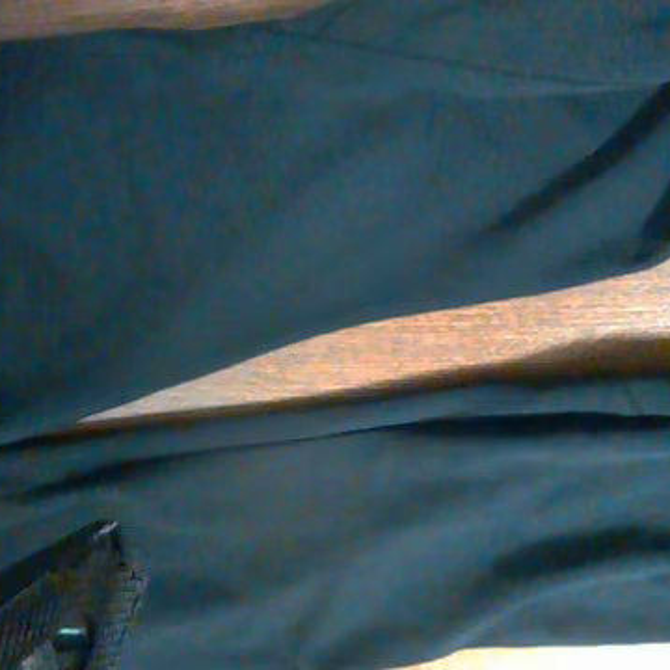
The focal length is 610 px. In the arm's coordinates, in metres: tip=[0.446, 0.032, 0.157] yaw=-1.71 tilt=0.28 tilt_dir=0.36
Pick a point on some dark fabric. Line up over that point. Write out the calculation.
Dark fabric: at (378, 531)
Spot straight below the gripper: (469, 346)
Gap right in the picture ≈ -0.039 m
Gap up in the picture ≈ -0.085 m
Picture right, in the arm's axes = (cos(yaw), sin(yaw)) = (cos(-1.71), sin(-1.71)) = (-0.139, -0.990)
Picture up, in the arm's axes = (-sin(yaw), cos(yaw)) = (0.990, -0.139)
Move = gap right × picture right + gap up × picture up = -0.039 × (-0.139, -0.990) + (-0.085) × (0.990, -0.139) = (-0.079, 0.050) m
Target = tip + move = (0.446, 0.032) + (-0.079, 0.050) = (0.367, 0.082) m
Length of the move = √((-0.079)² + 0.050²) = 0.093 m
Already lined up (within 0.02 m)? 0.093 ≥ 0.02, so no
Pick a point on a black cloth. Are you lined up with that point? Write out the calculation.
Black cloth: at (131, 205)
Spot straight below the gripper: (469, 346)
Gap right in the picture ≈ -0.146 m
Gap up in the picture ≈ 0.058 m
Picture right, in the arm's axes = (cos(yaw), sin(yaw)) = (cos(-1.71), sin(-1.71)) = (-0.139, -0.990)
Picture up, in the arm's axes = (-sin(yaw), cos(yaw)) = (0.990, -0.139)
Move = gap right × picture right + gap up × picture up = -0.146 × (-0.139, -0.990) + 0.058 × (0.990, -0.139) = (0.078, 0.136) m
Target = tip + move = (0.446, 0.032) + (0.078, 0.136) = (0.524, 0.168) m
Length of the move = √(0.078² + 0.136²) = 0.157 m
Lined up (within 0.02 m)? 0.157 ≥ 0.02, so no
